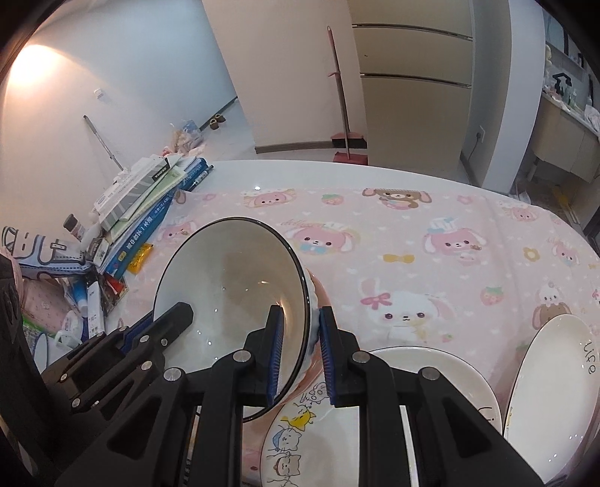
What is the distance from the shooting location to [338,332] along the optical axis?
0.309 ft

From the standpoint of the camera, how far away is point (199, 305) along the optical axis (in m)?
0.16

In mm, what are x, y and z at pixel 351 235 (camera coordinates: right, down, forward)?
(62, -21, 272)

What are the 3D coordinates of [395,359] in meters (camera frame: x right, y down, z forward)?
(0.076, 0.084, 0.158)

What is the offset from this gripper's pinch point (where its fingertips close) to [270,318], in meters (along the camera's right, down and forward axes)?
(-0.015, -0.005, -0.023)

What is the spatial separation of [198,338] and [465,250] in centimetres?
29.3

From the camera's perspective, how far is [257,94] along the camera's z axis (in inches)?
53.03

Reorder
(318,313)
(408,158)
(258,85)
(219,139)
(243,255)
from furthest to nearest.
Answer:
(219,139), (258,85), (408,158), (243,255), (318,313)

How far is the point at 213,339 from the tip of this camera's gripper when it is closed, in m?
0.07

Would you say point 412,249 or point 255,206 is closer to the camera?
point 412,249

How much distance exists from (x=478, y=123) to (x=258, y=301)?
1.65 meters

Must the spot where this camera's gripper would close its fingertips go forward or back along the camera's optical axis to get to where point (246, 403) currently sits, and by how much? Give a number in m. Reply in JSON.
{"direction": "back", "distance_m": 0.065}

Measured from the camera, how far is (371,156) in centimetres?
111.9

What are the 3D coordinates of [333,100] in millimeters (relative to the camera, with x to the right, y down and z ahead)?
(212, -954, 1210)

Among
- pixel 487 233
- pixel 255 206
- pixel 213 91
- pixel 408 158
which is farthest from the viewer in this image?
pixel 213 91

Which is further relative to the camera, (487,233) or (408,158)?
(408,158)

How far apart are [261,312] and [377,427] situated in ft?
0.39

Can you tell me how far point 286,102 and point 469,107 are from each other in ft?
3.78

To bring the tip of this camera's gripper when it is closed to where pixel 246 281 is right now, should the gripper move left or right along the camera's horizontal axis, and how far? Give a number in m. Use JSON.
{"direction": "left", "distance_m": 0.038}

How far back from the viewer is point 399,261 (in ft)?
0.78

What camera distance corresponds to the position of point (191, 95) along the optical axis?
2192 mm

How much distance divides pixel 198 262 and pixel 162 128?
107.01 inches

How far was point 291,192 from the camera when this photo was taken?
0.34 meters

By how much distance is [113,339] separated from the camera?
0.11m

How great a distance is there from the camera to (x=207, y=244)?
15.3cm

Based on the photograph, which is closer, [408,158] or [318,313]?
[318,313]

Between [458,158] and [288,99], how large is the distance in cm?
113.3
